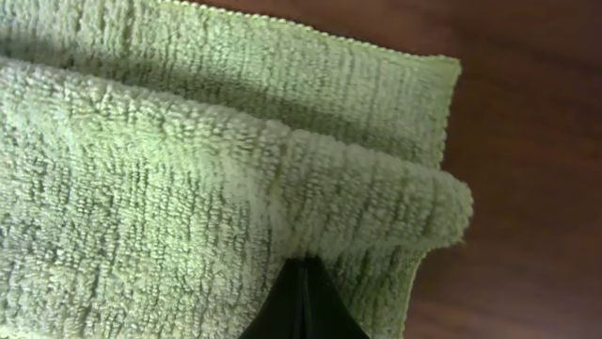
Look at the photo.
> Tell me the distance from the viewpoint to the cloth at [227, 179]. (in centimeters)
8.9
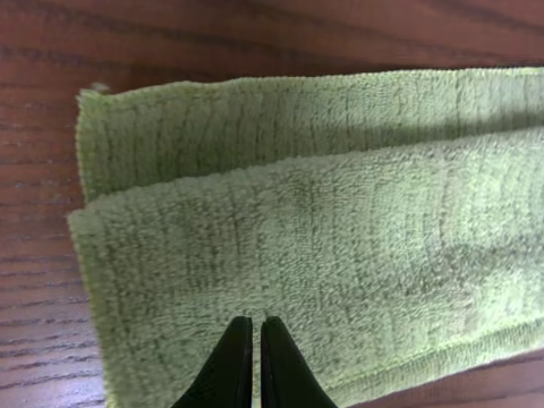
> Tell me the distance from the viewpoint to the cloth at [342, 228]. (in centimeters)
13.6
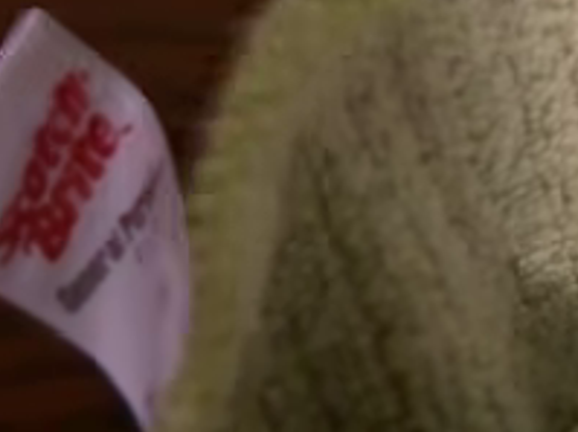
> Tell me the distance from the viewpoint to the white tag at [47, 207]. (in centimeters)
9.2
